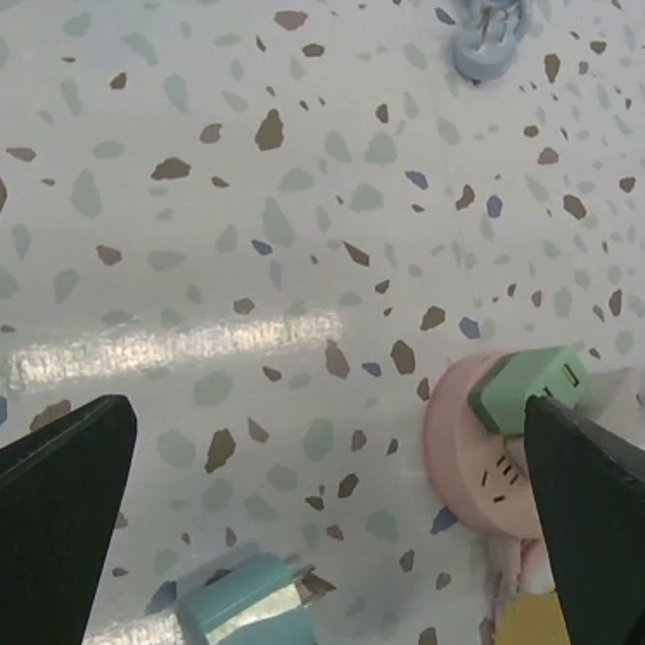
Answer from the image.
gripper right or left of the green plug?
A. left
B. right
A
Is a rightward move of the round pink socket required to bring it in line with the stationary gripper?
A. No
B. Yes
A
